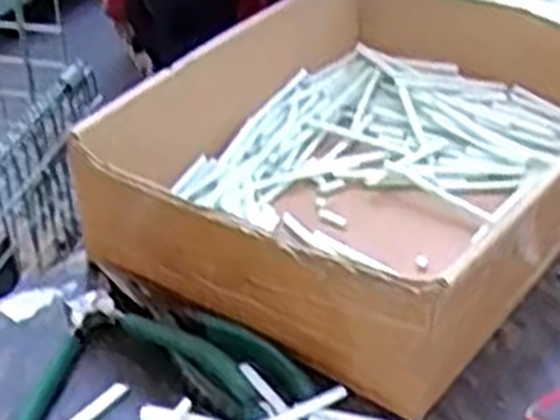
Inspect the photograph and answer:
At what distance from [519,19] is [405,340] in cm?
32.4

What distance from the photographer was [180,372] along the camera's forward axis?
0.514m

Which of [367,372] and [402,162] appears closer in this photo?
[367,372]

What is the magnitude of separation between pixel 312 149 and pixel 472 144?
0.112m

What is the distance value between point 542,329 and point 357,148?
20.6cm

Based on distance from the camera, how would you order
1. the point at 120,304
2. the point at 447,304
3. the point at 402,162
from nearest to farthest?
the point at 447,304 → the point at 120,304 → the point at 402,162

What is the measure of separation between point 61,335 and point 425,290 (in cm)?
21.0

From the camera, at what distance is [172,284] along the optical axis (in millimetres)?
569

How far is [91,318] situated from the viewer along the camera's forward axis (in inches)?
21.42

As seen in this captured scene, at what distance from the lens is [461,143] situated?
70.4 cm

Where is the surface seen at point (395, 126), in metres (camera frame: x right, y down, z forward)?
(0.082, -0.060, 0.722)

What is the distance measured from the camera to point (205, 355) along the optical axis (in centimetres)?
52.4

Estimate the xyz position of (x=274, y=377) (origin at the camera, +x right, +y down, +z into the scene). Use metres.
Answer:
(-0.003, 0.088, 0.516)

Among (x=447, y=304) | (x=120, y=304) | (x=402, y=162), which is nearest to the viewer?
(x=447, y=304)

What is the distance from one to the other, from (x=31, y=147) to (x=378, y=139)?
56.5 centimetres

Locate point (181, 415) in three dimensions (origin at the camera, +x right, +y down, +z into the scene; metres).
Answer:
(-0.049, 0.102, 0.486)

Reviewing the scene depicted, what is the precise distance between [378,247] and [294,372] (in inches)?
4.85

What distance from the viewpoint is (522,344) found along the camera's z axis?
0.552 m

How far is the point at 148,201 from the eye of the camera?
53.8 centimetres

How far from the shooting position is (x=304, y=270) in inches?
19.32

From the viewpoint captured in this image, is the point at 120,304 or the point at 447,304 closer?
the point at 447,304

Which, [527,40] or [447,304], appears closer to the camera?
[447,304]

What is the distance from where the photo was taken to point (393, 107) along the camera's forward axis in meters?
0.741
